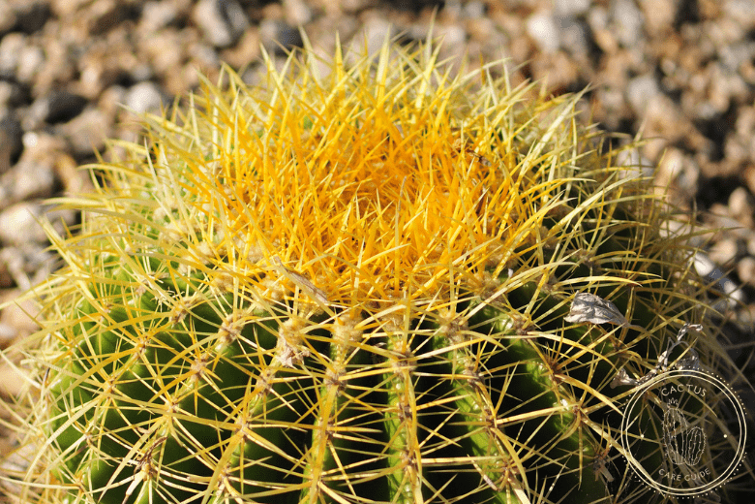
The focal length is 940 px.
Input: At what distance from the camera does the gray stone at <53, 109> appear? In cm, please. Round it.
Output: 40cm
